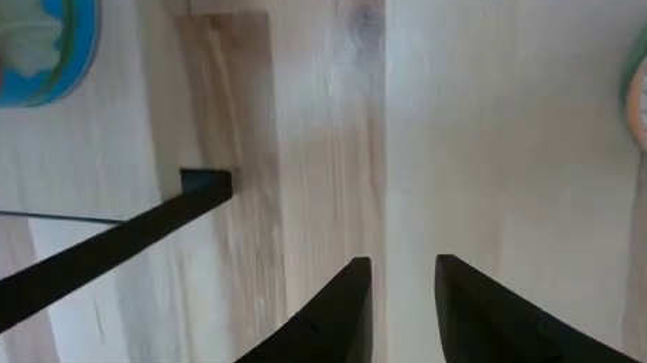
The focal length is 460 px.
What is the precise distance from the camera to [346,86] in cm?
17.2

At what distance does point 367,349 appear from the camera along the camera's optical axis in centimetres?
8.2

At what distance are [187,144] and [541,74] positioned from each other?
140 mm

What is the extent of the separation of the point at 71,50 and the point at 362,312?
11.8 cm

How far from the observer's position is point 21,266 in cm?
23.8

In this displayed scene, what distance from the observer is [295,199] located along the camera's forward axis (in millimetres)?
188

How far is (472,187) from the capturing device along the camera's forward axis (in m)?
0.166

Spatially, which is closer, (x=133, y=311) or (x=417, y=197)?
(x=417, y=197)

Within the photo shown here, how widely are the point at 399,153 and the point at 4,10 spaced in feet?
0.402

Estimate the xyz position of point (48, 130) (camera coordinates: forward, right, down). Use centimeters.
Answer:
(15.8, -9.0, -1.7)

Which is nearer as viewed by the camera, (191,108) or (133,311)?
(191,108)

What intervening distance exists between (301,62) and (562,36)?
92mm

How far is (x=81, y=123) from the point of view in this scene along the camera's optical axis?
0.154 m

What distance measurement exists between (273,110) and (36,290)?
0.102 metres

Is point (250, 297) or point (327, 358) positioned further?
point (250, 297)

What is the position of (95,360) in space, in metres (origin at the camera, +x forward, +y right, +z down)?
(0.240, -0.117, 0.092)

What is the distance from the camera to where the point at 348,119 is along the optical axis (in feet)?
0.572

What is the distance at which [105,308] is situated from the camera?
0.230 m

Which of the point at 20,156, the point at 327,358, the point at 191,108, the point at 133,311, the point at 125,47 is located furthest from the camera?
the point at 133,311

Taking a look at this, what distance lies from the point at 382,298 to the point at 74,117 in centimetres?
12.9

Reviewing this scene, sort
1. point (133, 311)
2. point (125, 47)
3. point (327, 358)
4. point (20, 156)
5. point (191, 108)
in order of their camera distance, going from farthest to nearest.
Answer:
point (133, 311)
point (191, 108)
point (20, 156)
point (125, 47)
point (327, 358)

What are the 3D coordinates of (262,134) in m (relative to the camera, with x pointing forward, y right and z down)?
(0.186, -0.024, -0.018)

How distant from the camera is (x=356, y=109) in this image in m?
0.172
